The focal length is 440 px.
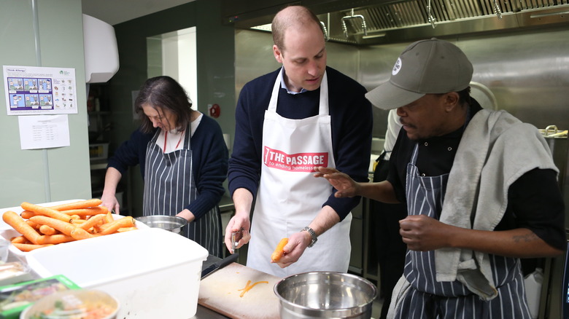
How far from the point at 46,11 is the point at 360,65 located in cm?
276

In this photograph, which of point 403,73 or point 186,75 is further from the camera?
point 186,75

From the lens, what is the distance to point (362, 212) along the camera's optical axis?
11.3 feet

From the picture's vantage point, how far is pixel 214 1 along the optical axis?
153 inches

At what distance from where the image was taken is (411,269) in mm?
1477

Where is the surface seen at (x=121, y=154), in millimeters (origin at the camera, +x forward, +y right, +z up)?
(2688, -1001, 34)

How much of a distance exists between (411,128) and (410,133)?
24 mm

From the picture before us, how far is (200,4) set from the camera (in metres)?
4.04

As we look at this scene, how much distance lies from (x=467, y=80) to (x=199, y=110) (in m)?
3.19

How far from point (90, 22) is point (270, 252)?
5.71 feet

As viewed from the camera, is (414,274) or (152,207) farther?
(152,207)

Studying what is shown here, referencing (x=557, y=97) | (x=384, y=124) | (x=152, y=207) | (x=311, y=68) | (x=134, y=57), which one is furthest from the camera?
(x=134, y=57)

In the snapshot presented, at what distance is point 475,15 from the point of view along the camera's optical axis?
3.31 meters

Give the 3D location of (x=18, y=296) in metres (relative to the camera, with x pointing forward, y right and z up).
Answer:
(0.81, -0.49, -0.25)

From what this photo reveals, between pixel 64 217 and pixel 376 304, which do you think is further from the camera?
pixel 376 304

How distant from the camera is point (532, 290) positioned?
268cm

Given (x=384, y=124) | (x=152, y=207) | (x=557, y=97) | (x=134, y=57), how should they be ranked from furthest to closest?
1. (x=134, y=57)
2. (x=384, y=124)
3. (x=557, y=97)
4. (x=152, y=207)

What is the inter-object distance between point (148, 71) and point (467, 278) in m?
4.25

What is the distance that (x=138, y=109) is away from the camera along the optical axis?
2432mm

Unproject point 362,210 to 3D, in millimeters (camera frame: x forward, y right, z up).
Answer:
(3438, 616, -398)

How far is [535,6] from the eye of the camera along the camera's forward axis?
3014mm

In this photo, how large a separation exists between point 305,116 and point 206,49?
251cm

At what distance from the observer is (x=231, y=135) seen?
3.98 meters
